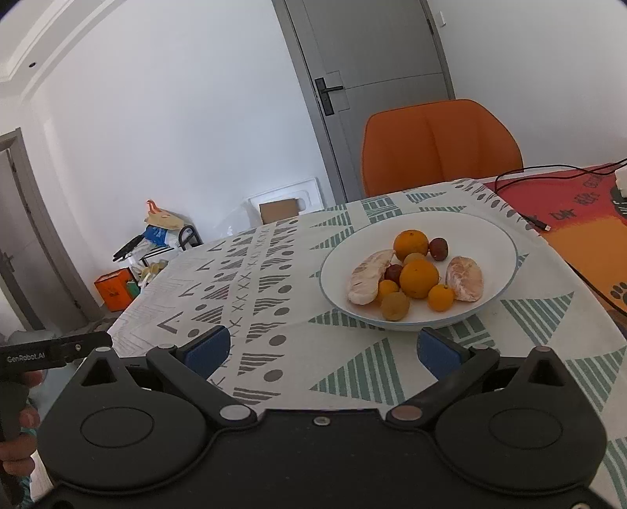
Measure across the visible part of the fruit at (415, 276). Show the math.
Real size: about 3.5 cm
Edges: (403, 266), (431, 289)
Apparent size = sqrt((431 - 403)^2 + (289 - 266)^2) = 36 px
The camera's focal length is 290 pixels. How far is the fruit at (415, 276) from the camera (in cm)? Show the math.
Depth = focal length * real size / apparent size = 290 * 3.5 / 36 = 28.2 cm
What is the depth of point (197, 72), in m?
1.437
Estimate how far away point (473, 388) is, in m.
0.066
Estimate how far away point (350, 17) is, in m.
1.259
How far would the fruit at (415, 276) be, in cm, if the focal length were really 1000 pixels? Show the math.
Depth = focal length * real size / apparent size = 1000 * 3.5 / 36 = 97.2 cm
